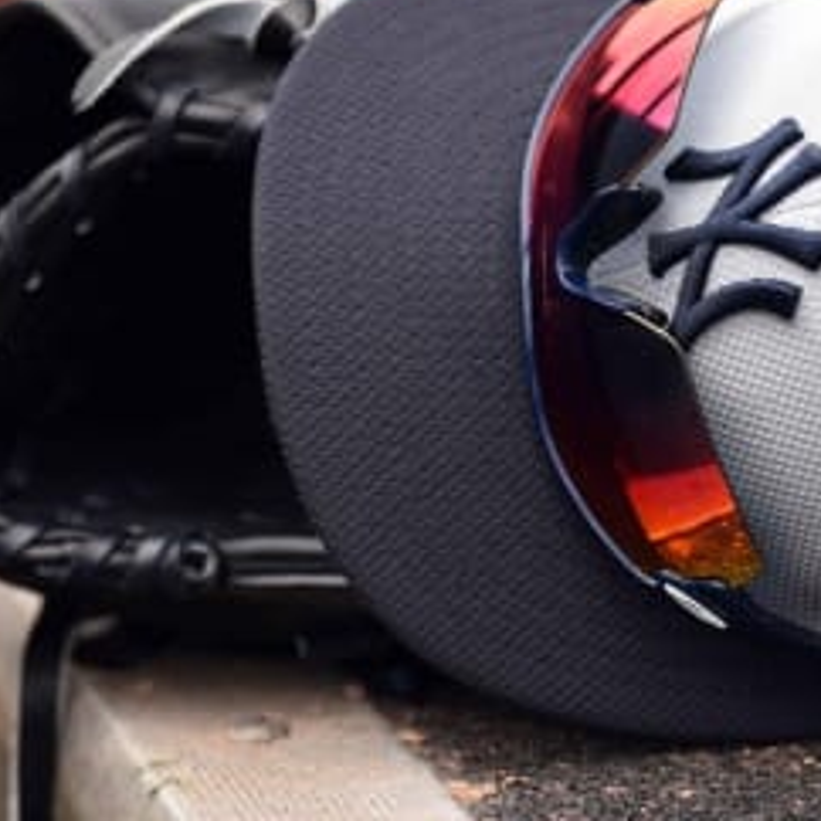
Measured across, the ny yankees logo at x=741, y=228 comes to 2 in.
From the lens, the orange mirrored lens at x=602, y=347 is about 37 in away.
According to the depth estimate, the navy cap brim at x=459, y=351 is 38 in from the camera.
